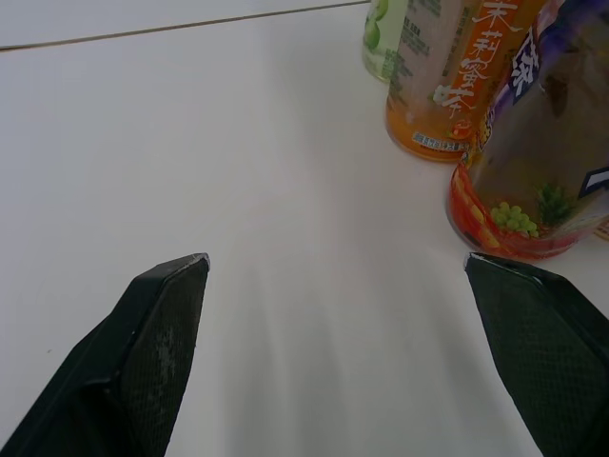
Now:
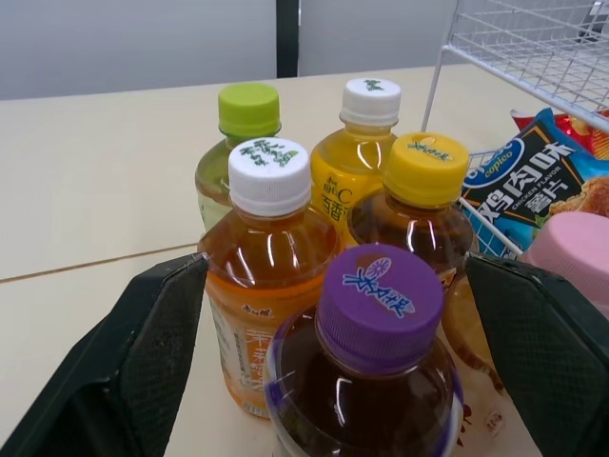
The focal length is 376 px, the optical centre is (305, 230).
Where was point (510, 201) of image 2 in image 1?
out of view
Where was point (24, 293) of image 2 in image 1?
[145, 53]
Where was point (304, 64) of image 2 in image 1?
out of view
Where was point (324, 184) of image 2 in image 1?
out of view
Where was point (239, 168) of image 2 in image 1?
out of view
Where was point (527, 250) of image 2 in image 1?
out of view
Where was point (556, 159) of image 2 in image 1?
out of view
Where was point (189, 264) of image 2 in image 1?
on the gripper
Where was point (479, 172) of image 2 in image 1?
out of view
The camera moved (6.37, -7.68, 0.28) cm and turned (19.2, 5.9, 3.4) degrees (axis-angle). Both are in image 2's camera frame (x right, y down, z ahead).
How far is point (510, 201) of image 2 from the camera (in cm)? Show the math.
Same point in image 1: out of view, so can't triangulate
Depth ≈ 25.5 cm
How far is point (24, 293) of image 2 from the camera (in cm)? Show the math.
Same point in image 1: (145, 53)
Lens distortion: small
With the camera's turn undone = (145, 53) rotated by (-19.2, -5.9, -3.4) degrees = (108, 196)
Shift in y = 196 - 293 = -97 px
Pixels from centre = 196 - 230 = -34 px
Depth = (focal length · move down - pixels from centre · move ahead) / shift = (376 · (-7.68) - (-34) · 0.28) / (-97) = (-2887.68 - (-9.52)) / (-97) = -2878.16 / (-97) = 29.7 cm
